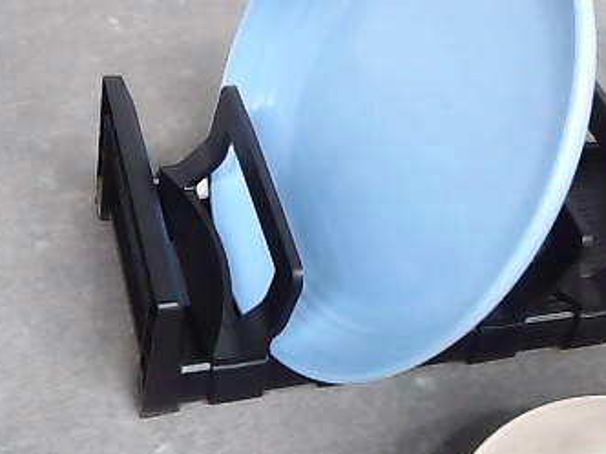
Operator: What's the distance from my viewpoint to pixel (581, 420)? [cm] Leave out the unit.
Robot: 35.1
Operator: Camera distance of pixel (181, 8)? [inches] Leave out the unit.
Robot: 20.5
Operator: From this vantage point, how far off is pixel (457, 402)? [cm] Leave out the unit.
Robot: 37.9
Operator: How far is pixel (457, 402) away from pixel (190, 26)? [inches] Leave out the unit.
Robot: 10.9
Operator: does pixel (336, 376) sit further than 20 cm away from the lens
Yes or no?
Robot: yes
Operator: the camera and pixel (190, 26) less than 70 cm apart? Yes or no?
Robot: yes
